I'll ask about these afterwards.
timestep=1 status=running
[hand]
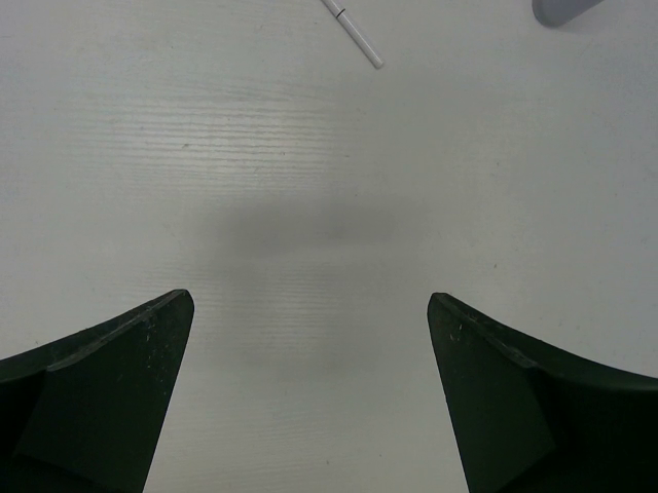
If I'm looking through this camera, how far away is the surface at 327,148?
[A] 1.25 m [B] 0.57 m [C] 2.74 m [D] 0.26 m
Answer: D
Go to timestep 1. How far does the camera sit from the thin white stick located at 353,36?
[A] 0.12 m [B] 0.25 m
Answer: B
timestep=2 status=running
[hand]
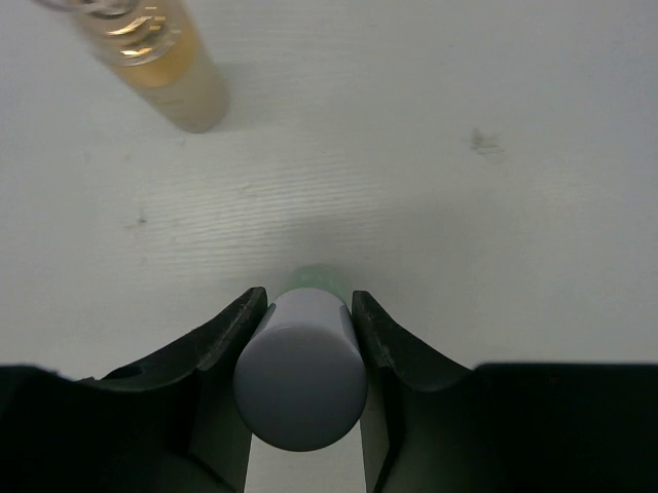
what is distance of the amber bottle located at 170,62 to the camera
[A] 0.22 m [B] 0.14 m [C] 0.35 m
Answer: B
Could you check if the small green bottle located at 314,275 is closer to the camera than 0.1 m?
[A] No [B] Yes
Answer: A
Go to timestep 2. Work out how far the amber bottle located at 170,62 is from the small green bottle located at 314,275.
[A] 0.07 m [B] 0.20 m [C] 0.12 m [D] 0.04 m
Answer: C
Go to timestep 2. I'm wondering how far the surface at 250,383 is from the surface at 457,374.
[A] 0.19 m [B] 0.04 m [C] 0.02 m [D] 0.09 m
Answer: B
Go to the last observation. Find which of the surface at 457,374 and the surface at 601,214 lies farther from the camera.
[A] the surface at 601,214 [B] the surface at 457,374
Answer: A
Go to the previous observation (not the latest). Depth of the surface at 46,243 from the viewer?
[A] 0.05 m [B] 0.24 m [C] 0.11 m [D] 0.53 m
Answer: B
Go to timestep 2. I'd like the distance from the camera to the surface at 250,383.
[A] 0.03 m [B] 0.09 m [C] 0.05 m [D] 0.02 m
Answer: B
